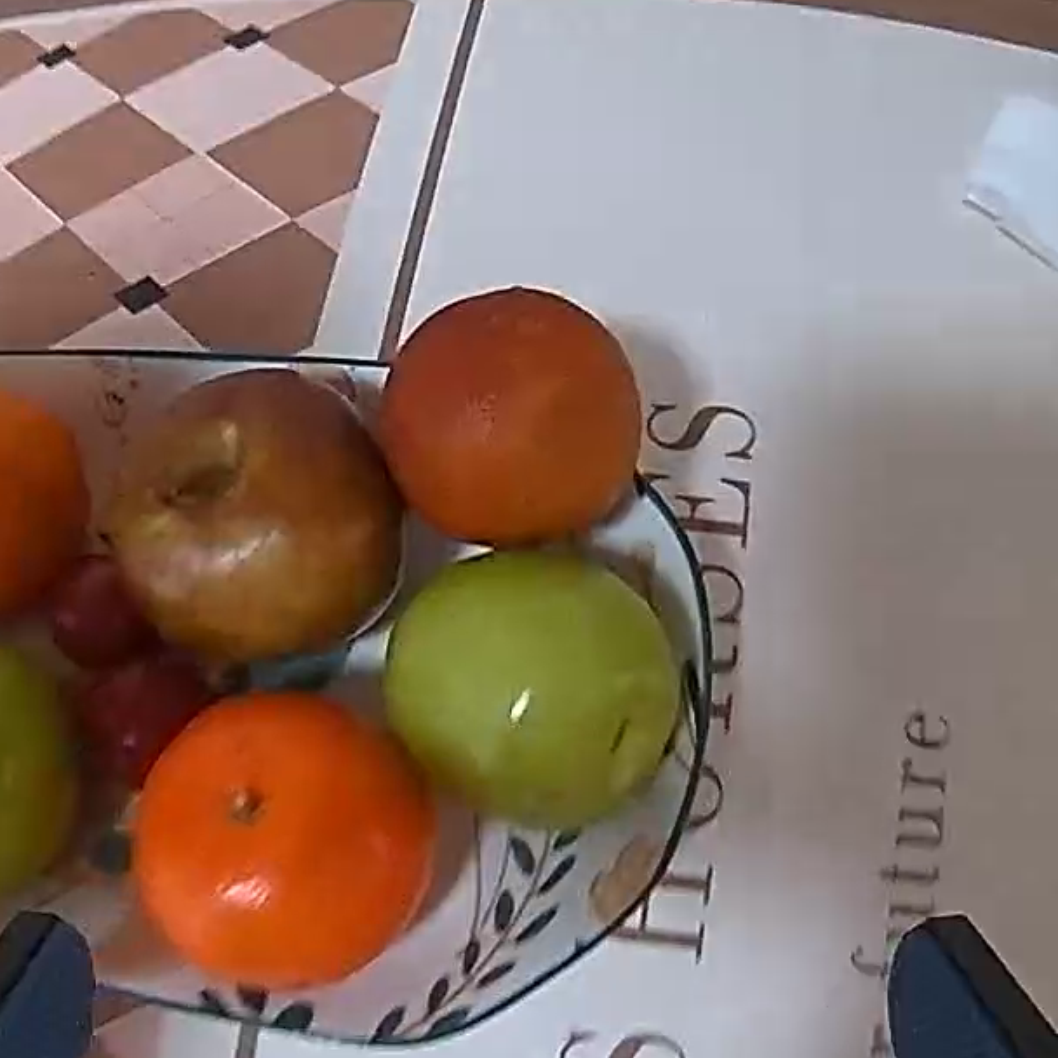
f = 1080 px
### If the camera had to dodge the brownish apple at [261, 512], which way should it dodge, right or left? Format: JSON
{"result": "right"}

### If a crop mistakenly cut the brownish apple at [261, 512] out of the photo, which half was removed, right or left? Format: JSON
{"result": "left"}

